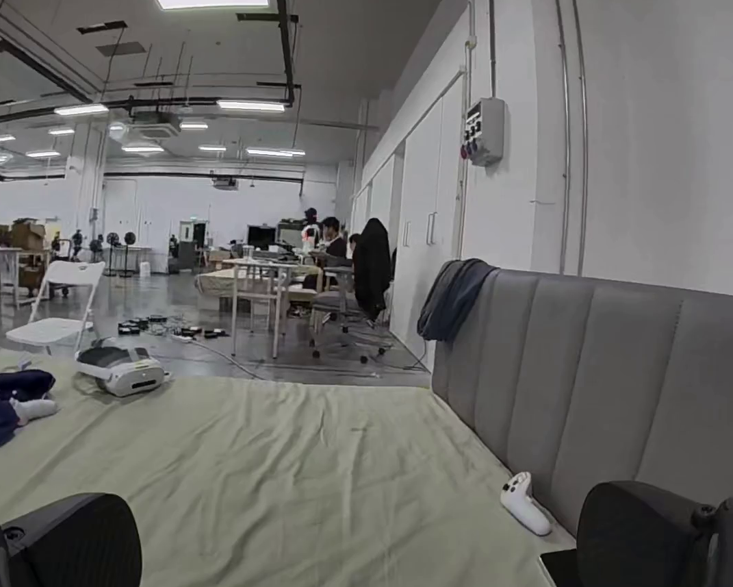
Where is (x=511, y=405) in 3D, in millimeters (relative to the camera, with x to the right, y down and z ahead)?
(277, 213, 691)

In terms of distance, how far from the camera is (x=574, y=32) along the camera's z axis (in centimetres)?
169.2

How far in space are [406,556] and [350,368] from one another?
102.79 inches

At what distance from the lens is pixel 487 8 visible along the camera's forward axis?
2.20 m

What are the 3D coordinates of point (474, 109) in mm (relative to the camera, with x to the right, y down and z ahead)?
(667, -1127, 2174)

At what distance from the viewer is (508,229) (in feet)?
6.63

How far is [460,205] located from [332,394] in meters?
2.04

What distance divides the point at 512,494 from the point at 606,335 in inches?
11.50

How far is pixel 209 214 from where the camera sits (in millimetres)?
5614

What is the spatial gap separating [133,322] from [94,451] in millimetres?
3593

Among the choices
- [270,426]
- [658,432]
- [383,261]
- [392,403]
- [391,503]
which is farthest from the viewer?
[383,261]

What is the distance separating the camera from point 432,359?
303.1 centimetres

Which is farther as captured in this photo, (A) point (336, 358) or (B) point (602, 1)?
(A) point (336, 358)

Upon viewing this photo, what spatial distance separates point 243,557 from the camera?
39.4 centimetres

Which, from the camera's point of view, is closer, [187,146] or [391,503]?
[391,503]

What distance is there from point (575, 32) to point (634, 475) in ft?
7.62

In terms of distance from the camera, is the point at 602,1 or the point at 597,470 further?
the point at 602,1

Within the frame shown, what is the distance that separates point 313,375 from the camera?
8.981 ft

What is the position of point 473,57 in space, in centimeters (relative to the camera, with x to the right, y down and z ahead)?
(79.7, -174.9, 248.6)

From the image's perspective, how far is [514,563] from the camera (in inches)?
16.16

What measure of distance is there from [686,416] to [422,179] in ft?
11.87

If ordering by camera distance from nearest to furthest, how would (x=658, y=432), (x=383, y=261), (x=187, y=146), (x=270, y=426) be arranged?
(x=658, y=432), (x=270, y=426), (x=383, y=261), (x=187, y=146)

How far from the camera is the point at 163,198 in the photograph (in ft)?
18.00
